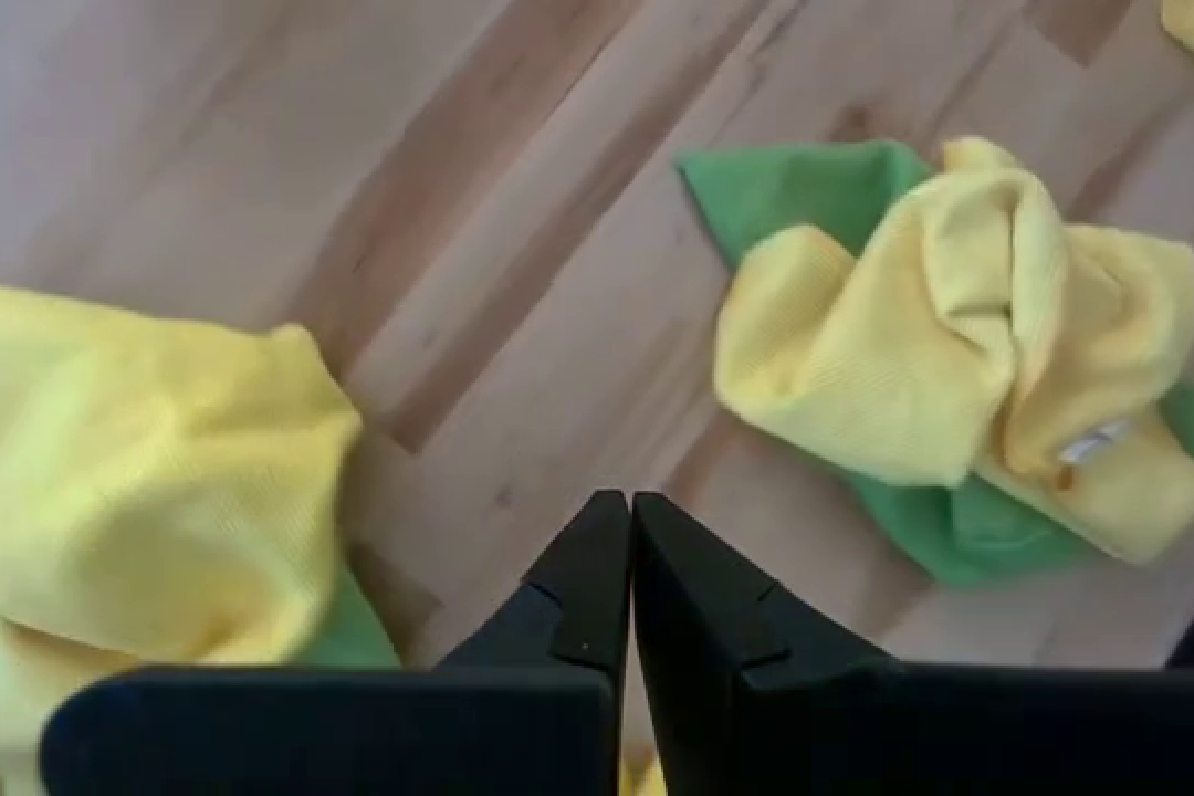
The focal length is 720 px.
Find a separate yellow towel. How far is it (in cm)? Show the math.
Position in the image: (954, 357)
Opposite edges: (753, 250), (1166, 388)
Size in the image = sqrt((1166 - 753)^2 + (388 - 250)^2) = 435 px
True size ≈ 15.8 cm
Distance = focal length * true size / size in the image = 720 * 15.8 / 435 = 26.2 cm
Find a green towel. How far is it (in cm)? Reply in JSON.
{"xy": [965, 529], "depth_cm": 27.5}
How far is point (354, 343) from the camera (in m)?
0.295
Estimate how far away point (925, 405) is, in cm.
24.9
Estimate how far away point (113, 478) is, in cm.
21.6
